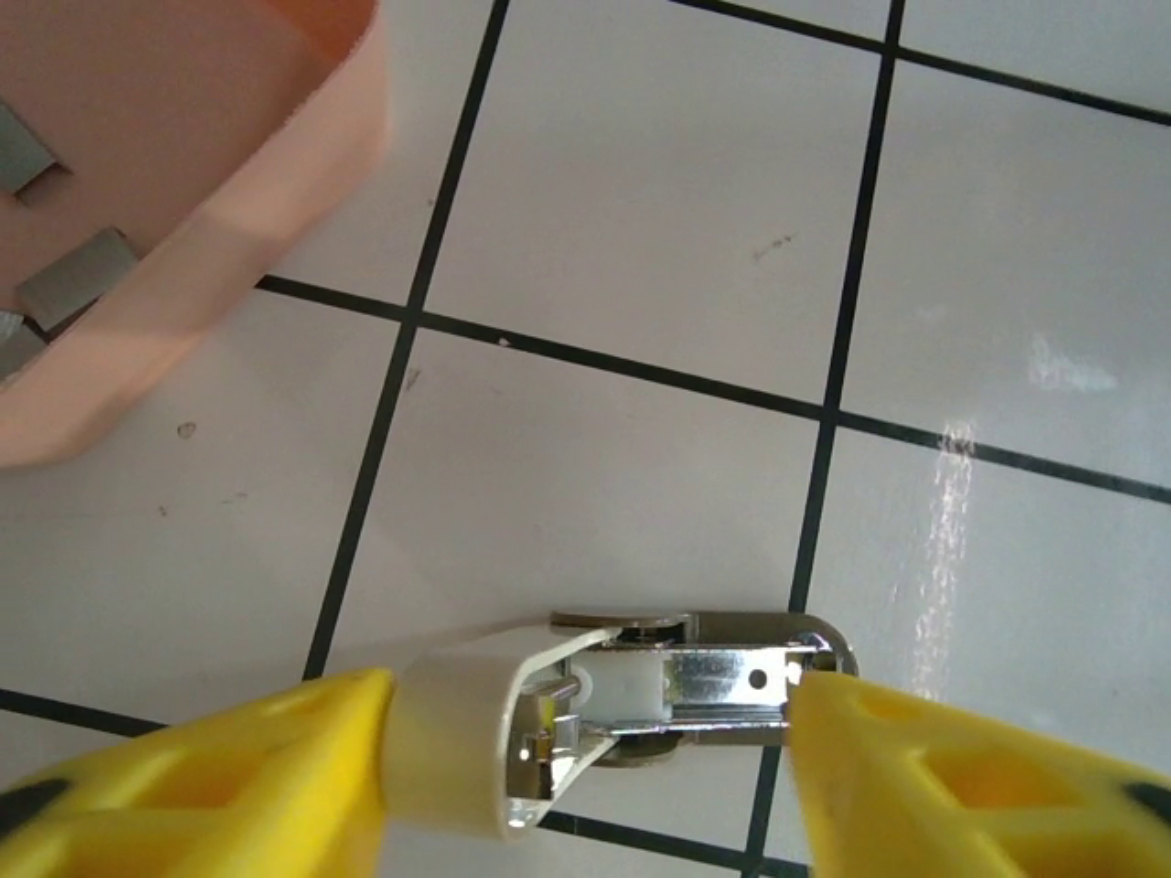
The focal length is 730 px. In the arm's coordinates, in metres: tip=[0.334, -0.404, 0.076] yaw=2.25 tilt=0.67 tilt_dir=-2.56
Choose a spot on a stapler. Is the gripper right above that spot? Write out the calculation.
Stapler: pixel (714, 679)
Going straight down, the gripper lands at: (572, 665)
Gap right in the picture ≈ 0.029 m
Gap up in the picture ≈ -0.004 m
Picture right, in the arm's axes = (cos(yaw), sin(yaw)) = (cos(2.25), sin(2.25)) = (-0.628, 0.778)
Picture up, in the arm's axes = (-sin(yaw), cos(yaw)) = (-0.778, -0.628)
Move = gap right × picture right + gap up × picture up = 0.029 × (-0.628, 0.778) + (-0.004) × (-0.778, -0.628) = (-0.015, 0.025) m
New position = tip + move = (0.334, -0.404) + (-0.015, 0.025) = (0.319, -0.379) m
Length of the move = √((-0.015)² + 0.025²) = 0.029 m
Lined up (within 0.02 m)? 0.029 ≥ 0.02, so no
